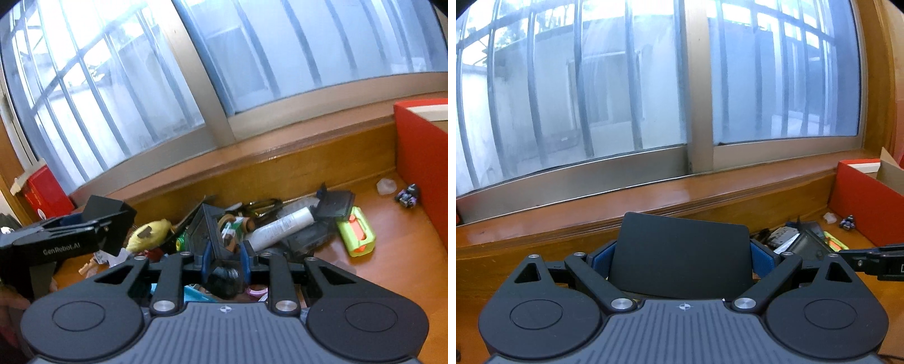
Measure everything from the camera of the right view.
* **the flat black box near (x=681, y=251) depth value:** 4.9 inches
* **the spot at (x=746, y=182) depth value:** 14.1 inches
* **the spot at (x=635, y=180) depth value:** 15.2 inches
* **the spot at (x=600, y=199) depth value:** 13.0 inches
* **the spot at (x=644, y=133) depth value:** 16.1 inches
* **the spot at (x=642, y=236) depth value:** 5.1 inches
